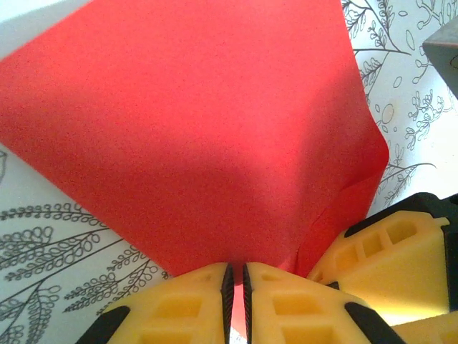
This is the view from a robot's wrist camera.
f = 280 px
Compared with the jaws, the paper at (194, 122) is off to the left.
